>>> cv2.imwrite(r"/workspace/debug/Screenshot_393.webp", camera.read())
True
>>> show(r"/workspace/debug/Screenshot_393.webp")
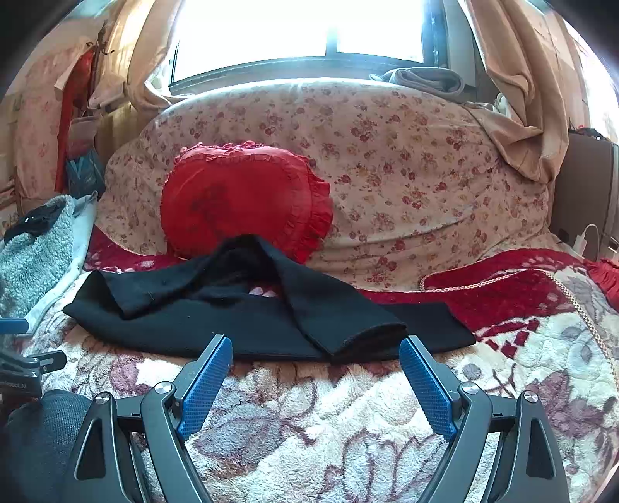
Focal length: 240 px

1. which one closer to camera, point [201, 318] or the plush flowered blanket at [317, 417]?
The plush flowered blanket at [317, 417] sits closer.
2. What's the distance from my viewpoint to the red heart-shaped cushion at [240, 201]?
The depth is 0.453 metres.
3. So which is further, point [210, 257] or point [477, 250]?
Point [477, 250] is the more distant one.
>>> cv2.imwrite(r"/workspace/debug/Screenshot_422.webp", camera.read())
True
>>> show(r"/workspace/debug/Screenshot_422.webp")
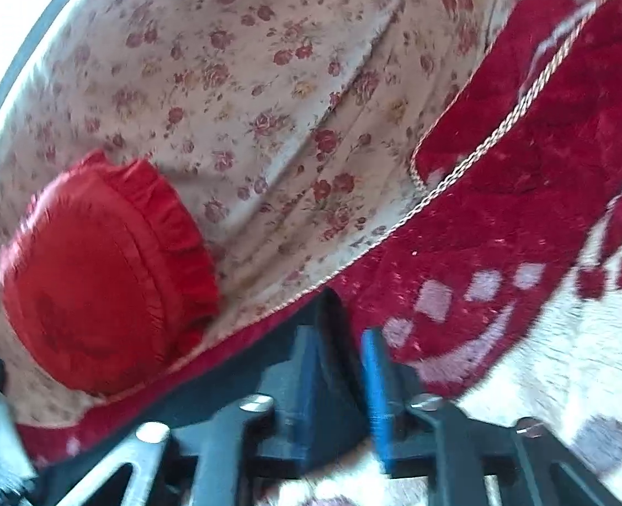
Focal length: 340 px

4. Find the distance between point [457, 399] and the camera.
Its depth is about 0.144 metres.
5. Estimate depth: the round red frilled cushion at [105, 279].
It's roughly 0.338 metres from the lens.
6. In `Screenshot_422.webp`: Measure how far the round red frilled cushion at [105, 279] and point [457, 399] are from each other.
It's about 0.363 metres.
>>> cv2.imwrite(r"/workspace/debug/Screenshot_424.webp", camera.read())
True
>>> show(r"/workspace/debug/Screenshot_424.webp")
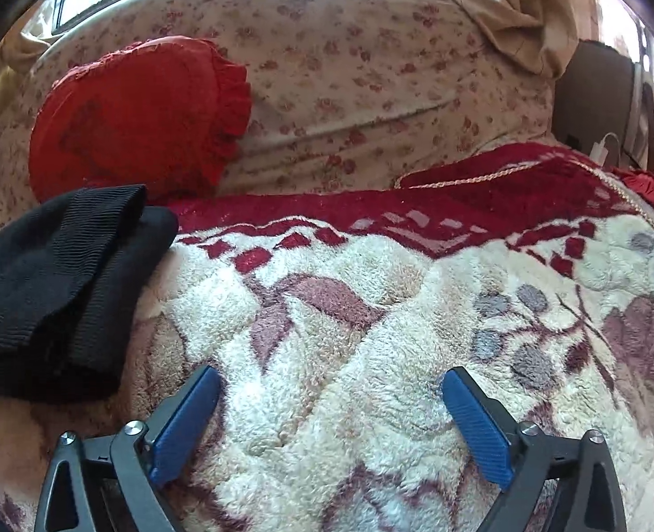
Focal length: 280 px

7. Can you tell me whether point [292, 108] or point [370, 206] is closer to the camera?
Point [370, 206] is closer.
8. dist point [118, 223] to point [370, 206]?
Close to 0.205 metres.
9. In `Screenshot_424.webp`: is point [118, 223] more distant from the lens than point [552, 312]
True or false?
False.
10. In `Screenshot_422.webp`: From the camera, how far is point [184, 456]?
Point [184, 456] sits about 0.065 metres away.
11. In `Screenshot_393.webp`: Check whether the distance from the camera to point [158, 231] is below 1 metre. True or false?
True.
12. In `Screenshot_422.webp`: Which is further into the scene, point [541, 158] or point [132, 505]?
It would be point [541, 158].
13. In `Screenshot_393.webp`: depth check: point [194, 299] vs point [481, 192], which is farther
point [481, 192]
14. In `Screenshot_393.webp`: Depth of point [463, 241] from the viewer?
Point [463, 241] sits about 0.489 metres away.
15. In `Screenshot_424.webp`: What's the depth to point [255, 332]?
That's 0.124 metres.
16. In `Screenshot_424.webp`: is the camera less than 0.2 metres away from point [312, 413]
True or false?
True.
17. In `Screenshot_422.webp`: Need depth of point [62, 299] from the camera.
I'd estimate 0.342 metres.
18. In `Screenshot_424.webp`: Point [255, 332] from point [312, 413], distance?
Close to 0.048 metres.
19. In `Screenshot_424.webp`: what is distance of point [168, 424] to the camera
0.067 metres.
